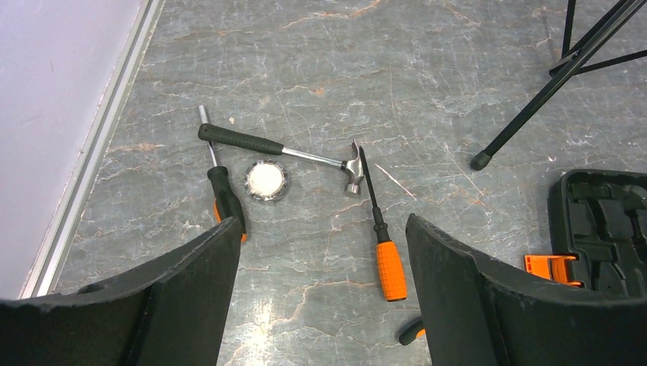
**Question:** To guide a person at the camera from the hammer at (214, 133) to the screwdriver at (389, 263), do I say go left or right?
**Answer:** right

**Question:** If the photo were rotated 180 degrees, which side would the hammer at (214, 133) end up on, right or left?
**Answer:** right

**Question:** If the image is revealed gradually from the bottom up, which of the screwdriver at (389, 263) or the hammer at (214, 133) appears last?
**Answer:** the hammer

